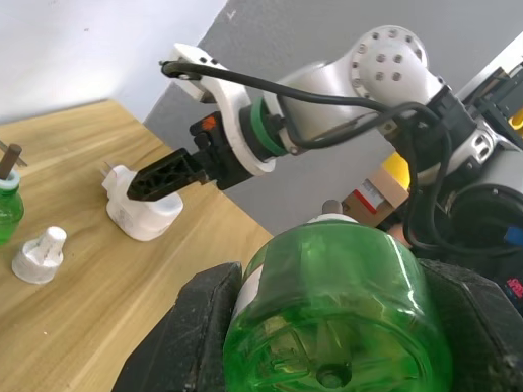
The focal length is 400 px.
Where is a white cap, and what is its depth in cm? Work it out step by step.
Pixel: (36, 262)
Edge pixels: (24, 244), (60, 264)
Size in pixels = √((60 - 24)² + (264 - 244)²) = 41 px
Physical size ≈ 2.7 cm
Depth = focal length · physical size / size in pixels = 400 · 2.7 / 41 = 26.3 cm
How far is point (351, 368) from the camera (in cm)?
7.4
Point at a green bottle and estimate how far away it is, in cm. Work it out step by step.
Pixel: (337, 355)
Edge pixels: (225, 374), (431, 303)
Size in pixels = √((431 - 225)² + (374 - 303)²) = 218 px
Physical size ≈ 4.1 cm
Depth = focal length · physical size / size in pixels = 400 · 4.1 / 218 = 7.5 cm
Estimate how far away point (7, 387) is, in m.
0.231
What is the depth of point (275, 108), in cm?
29.4
